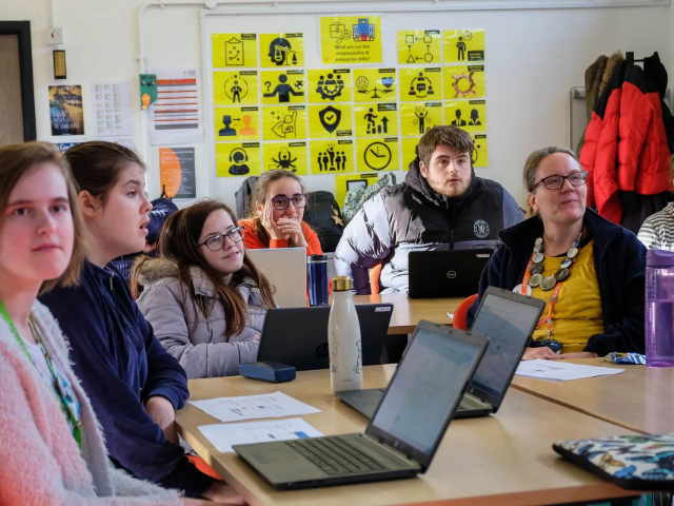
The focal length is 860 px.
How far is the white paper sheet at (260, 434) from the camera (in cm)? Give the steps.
Edges: (208, 439), (317, 430)
True size: about 20.8 cm
Apparent size = sqrt((317 - 208)^2 + (439 - 430)^2) = 109 px
Depth = focal length * true size / apparent size = 860 * 20.8 / 109 = 164.1 cm
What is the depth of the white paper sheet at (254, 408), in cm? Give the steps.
Edges: (189, 402), (319, 411)
True size: about 28.2 cm
Apparent size = sqrt((319 - 189)^2 + (411 - 402)^2) = 130 px
Depth = focal length * true size / apparent size = 860 * 28.2 / 130 = 186.6 cm
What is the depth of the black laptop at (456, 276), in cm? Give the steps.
Edges: (408, 256), (493, 252)
True size: about 35.4 cm
Apparent size = sqrt((493 - 408)^2 + (256 - 252)^2) = 85 px
Depth = focal length * true size / apparent size = 860 * 35.4 / 85 = 358.2 cm
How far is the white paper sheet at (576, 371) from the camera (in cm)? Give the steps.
Edges: (519, 363), (620, 373)
True size: about 25.4 cm
Apparent size = sqrt((620 - 519)^2 + (373 - 363)^2) = 101 px
Depth = focal length * true size / apparent size = 860 * 25.4 / 101 = 216.3 cm
